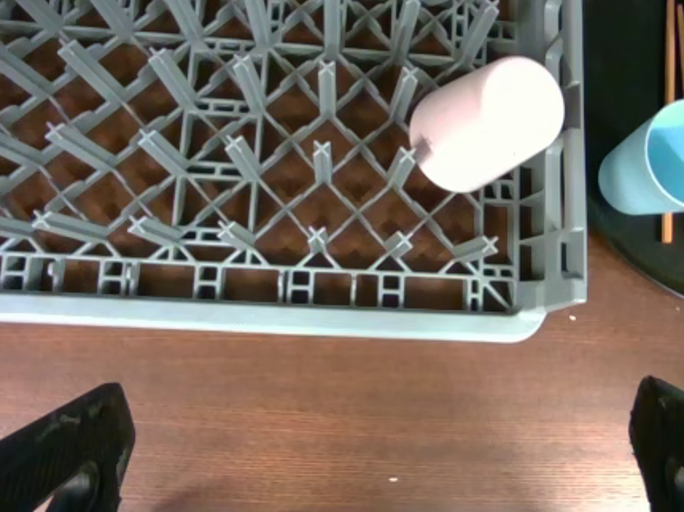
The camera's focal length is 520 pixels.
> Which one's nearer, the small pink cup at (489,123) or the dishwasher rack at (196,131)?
The small pink cup.
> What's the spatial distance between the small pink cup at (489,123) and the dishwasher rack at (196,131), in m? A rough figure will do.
0.22 metres.
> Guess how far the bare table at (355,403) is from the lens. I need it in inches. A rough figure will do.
15 inches.
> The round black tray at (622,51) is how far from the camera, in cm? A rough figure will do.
44 centimetres.
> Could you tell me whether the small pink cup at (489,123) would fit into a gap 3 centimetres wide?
No.
